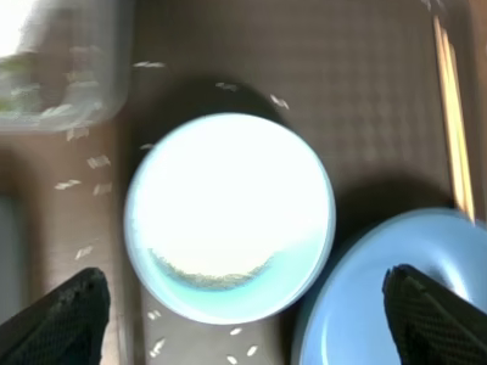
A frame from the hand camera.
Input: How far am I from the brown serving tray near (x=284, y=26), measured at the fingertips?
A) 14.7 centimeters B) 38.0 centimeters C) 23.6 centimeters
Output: C
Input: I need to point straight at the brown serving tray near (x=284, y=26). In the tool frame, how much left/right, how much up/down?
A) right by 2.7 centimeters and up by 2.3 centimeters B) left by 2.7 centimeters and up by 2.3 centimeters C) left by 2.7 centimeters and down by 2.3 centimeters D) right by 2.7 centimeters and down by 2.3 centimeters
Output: A
